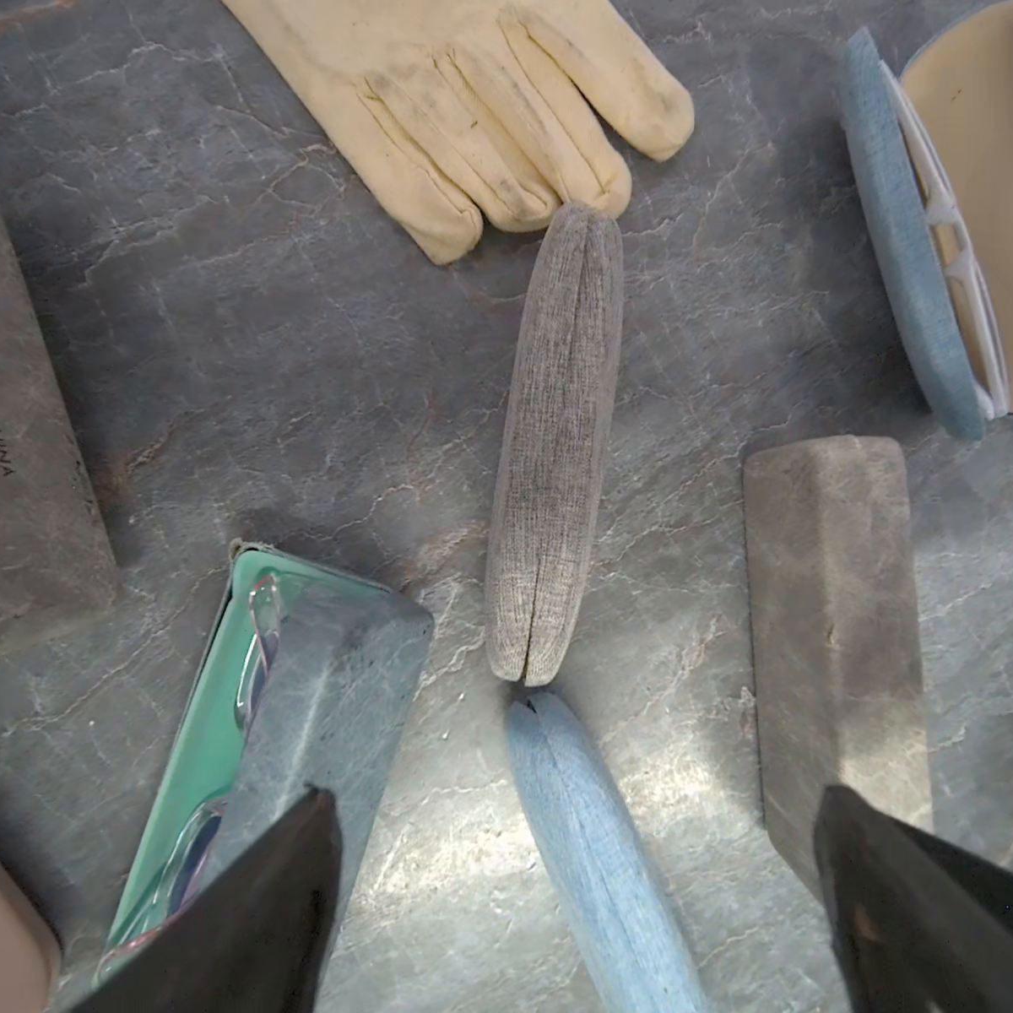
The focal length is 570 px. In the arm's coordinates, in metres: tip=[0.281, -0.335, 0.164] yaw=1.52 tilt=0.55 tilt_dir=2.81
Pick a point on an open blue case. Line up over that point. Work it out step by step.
Open blue case: pixel (976, 219)
Going straight down, the gripper lands at: (516, 679)
Offset right in the image ≈ 0.196 m
Offset up in the image ≈ 0.169 m
Image right, in the arm's axes = (cos(yaw), sin(yaw)) = (cos(1.52), sin(1.52)) = (0.051, 0.999)
Image up, in the arm's axes = (-sin(yaw), cos(yaw)) = (-0.999, 0.051)
Move = offset right * image right + offset up * image up = 0.196 * (0.051, 0.999) + 0.169 * (-0.999, 0.051) = (-0.159, 0.204) m
Goal = tip + move = (0.281, -0.335) + (-0.159, 0.204) = (0.122, -0.131) m
Distance to move = sqrt((-0.159)^2 + 0.204^2) = 0.259 m
Lined up already (within 0.02 m)? 0.259 >= 0.02, so no
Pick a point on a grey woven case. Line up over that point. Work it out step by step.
Grey woven case: pixel (556, 437)
Going straight down, the gripper lands at: (516, 679)
Offset right in the image ≈ 0.011 m
Offset up in the image ≈ 0.073 m
Image right, in the arm's axes = (cos(yaw), sin(yaw)) = (cos(1.52), sin(1.52)) = (0.051, 0.999)
Image up, in the arm's axes = (-sin(yaw), cos(yaw)) = (-0.999, 0.051)
Move = offset right * image right + offset up * image up = 0.011 * (0.051, 0.999) + 0.073 * (-0.999, 0.051) = (-0.072, 0.015) m
Goal = tip + move = (0.281, -0.335) + (-0.072, 0.015) = (0.209, -0.320) m
Distance to move = sqrt((-0.072)^2 + 0.015^2) = 0.074 m
Lined up already (within 0.02 m)? 0.074 >= 0.02, so no
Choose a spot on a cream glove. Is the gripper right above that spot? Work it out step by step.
Cream glove: pixel (494, 114)
Going straight down, the gripper lands at: (516, 679)
Offset right in the image ≈ -0.007 m
Offset up in the image ≈ 0.204 m
Image right, in the arm's axes = (cos(yaw), sin(yaw)) = (cos(1.52), sin(1.52)) = (0.051, 0.999)
Image up, in the arm's axes = (-sin(yaw), cos(yaw)) = (-0.999, 0.051)
Move = offset right * image right + offset up * image up = -0.007 * (0.051, 0.999) + 0.204 * (-0.999, 0.051) = (-0.204, 0.003) m
Goal = tip + move = (0.281, -0.335) + (-0.204, 0.003) = (0.077, -0.332) m
Distance to move = sqrt((-0.204)^2 + 0.003^2) = 0.204 m
Lined up (within 0.02 m)? 0.204 >= 0.02, so no
